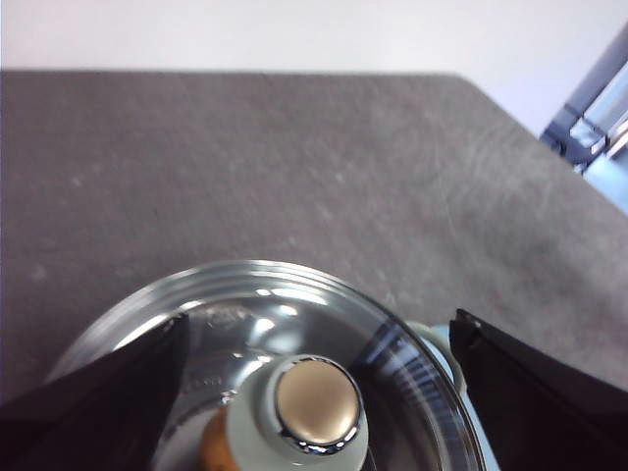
to point at the potato how must the gripper move in left right and up down
left: 6.8 cm and down: 15.1 cm
Horizontal alignment with the lid requires moving which way, left or right?
left
What 3D move, in the hand's own frame, puts the fingertips on the pale green knob?
left: 0.3 cm, down: 7.3 cm and forward: 4.9 cm
What advance is still needed to bring the fingertips level with the lid?
roughly 17.4 cm
How far must the end effector move forward until its tips are level with the potato?
roughly 10.4 cm
